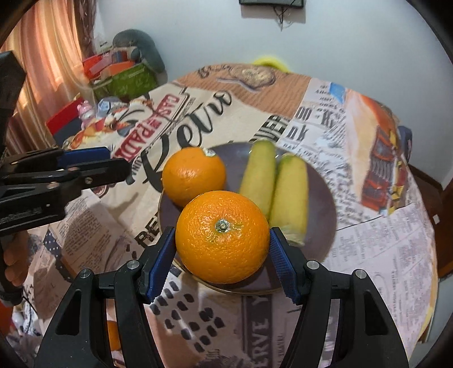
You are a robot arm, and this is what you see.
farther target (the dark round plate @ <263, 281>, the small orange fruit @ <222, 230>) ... dark round plate
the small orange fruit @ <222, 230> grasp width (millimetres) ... 58
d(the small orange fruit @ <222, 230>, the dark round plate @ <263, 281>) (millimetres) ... 74
